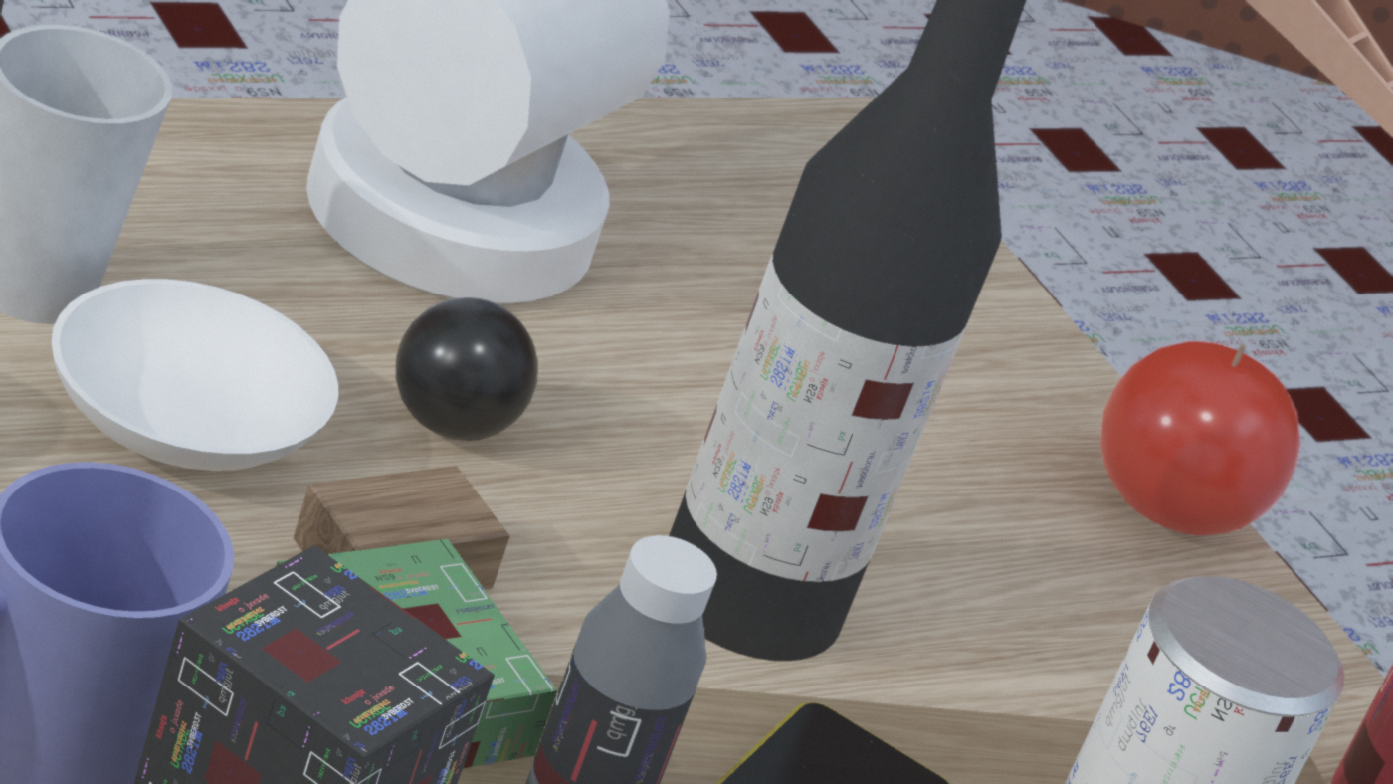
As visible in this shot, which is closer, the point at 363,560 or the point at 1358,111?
the point at 363,560

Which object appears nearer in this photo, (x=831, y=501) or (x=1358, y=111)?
(x=831, y=501)

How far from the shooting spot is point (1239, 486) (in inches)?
55.67

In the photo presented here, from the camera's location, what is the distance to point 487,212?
4.708ft

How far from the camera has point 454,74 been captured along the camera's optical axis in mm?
1388

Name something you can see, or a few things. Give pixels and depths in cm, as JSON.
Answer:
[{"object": "bottle", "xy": [631, 672], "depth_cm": 113.4}, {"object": "cup", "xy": [69, 159], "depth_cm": 128.4}]

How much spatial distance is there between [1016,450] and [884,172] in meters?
0.31

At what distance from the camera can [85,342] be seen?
4.295 ft

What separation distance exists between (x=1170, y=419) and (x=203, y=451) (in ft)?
1.35

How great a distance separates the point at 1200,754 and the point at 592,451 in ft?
1.00

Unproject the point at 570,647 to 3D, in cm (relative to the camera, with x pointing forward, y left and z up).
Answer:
(126.8, 4.7, -9.5)

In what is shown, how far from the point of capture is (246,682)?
1.00 meters

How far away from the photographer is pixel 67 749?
110.1 centimetres

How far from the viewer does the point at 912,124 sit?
1191 millimetres

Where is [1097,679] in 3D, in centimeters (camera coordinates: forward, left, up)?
(135.2, -16.0, -11.4)

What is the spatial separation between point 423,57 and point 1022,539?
12.55 inches

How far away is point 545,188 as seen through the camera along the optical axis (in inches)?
57.48

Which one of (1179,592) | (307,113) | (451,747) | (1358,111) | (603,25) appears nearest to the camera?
(451,747)
